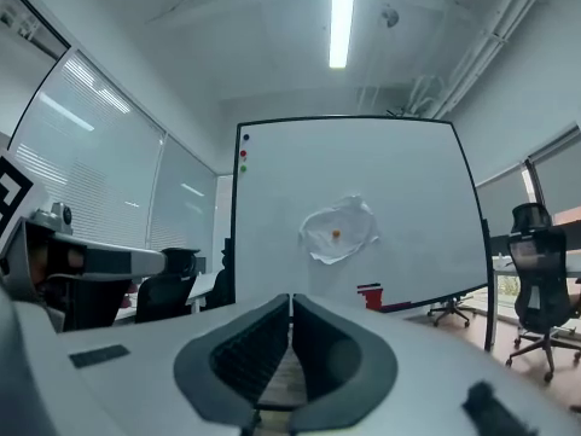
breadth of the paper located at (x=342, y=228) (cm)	20.5
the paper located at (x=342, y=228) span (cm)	30.2
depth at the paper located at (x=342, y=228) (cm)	70.4
